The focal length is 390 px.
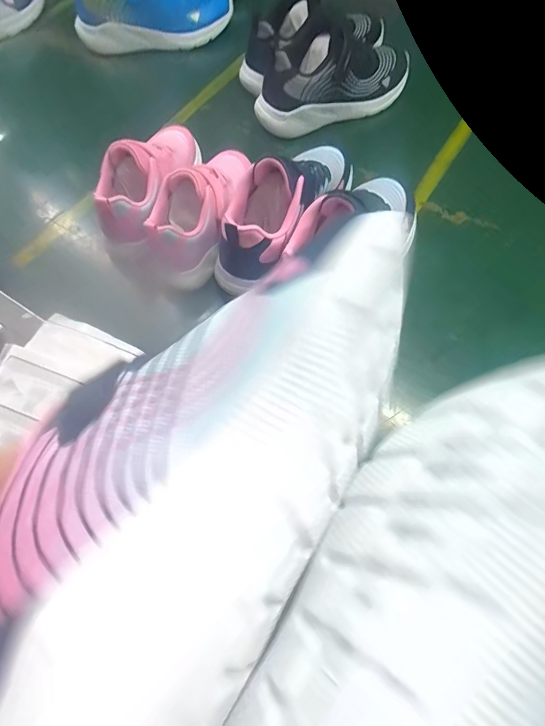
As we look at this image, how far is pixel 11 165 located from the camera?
2.534ft

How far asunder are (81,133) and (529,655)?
0.96 metres

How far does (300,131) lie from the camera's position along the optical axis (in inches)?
20.84

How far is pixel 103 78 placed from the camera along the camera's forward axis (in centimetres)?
65.5

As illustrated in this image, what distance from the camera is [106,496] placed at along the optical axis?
115mm

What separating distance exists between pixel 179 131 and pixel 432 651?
0.56 metres

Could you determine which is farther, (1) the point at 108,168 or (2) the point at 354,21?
(2) the point at 354,21

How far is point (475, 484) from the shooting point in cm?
13.0

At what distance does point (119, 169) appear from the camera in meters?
0.42

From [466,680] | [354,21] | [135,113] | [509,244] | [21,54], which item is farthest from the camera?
[135,113]

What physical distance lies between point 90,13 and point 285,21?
0.28 metres

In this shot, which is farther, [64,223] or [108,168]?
[64,223]

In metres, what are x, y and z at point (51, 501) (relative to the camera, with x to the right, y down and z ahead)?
(-0.066, 0.041, 0.115)

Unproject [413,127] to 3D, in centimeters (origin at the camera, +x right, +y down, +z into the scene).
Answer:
(28.5, -47.5, 77.9)

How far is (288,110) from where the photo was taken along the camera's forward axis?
0.50 meters

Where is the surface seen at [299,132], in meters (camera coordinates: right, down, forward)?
(0.037, -0.317, 0.530)

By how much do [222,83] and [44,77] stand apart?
13.13 inches

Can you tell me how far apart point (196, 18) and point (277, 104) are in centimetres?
23.8

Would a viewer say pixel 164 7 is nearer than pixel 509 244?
No

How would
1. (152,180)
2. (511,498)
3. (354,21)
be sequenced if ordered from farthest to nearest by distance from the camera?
(354,21)
(152,180)
(511,498)

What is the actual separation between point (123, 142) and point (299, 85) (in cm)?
23.5

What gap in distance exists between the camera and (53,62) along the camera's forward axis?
0.63 metres

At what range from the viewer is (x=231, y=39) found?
0.67 meters
